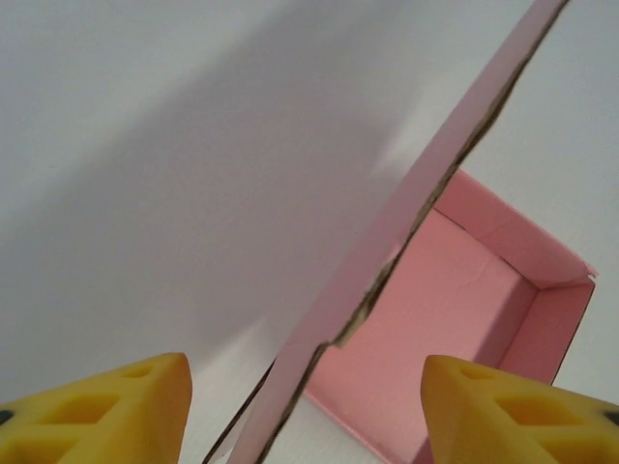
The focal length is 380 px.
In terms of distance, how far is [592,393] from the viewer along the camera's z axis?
0.24m

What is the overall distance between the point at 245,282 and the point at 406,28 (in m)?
0.24

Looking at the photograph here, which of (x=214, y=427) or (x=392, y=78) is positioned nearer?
(x=214, y=427)

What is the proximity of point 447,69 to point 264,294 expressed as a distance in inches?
9.13

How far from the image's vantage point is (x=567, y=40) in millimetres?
343

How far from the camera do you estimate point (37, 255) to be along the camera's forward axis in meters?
0.20

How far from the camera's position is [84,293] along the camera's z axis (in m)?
0.20

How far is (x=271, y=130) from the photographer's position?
0.839ft

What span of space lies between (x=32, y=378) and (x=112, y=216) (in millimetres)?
92

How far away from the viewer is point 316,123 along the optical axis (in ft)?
0.87

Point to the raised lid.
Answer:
(382, 242)

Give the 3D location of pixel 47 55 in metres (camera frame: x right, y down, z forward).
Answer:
(-0.166, -0.114, 0.242)

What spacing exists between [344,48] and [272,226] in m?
0.16

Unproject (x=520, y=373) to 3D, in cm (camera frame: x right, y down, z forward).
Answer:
(12.7, 8.3, 22.1)

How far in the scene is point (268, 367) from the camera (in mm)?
210

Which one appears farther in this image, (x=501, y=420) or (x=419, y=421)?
(x=419, y=421)

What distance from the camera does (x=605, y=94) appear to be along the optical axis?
33.0cm

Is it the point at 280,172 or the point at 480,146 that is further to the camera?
the point at 480,146
